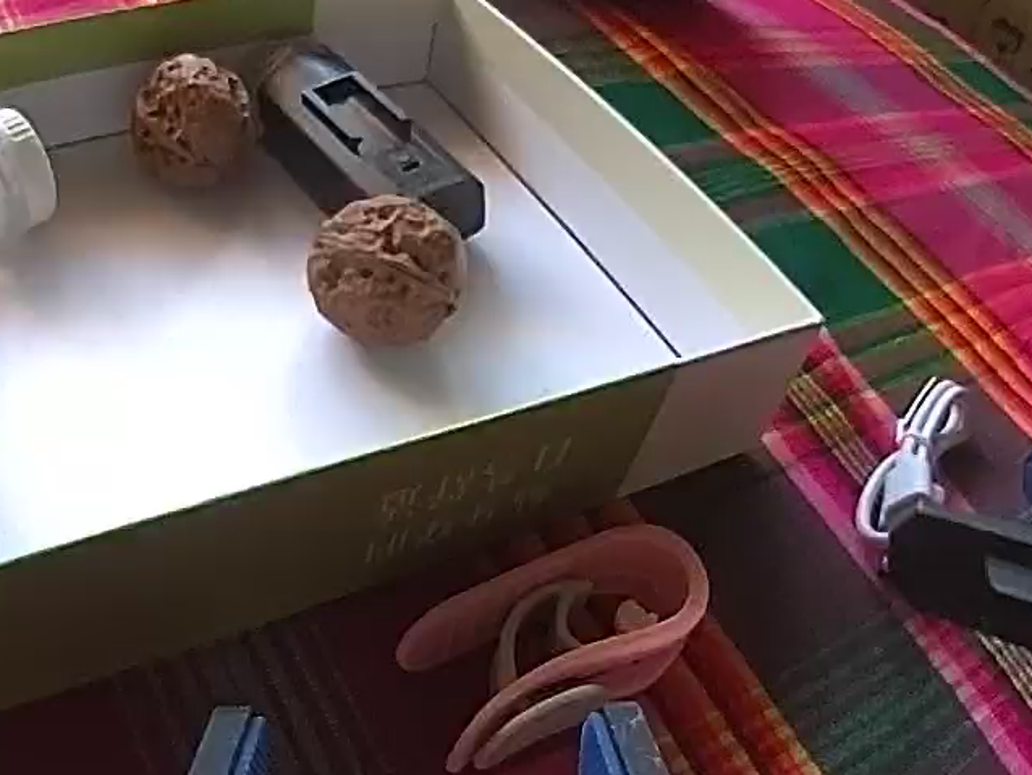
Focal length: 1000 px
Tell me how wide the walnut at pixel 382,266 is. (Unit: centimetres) Approx. 2.9 cm
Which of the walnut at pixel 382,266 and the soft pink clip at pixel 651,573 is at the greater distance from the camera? The walnut
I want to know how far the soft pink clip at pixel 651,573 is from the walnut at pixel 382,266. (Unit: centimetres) Approx. 7.3 cm
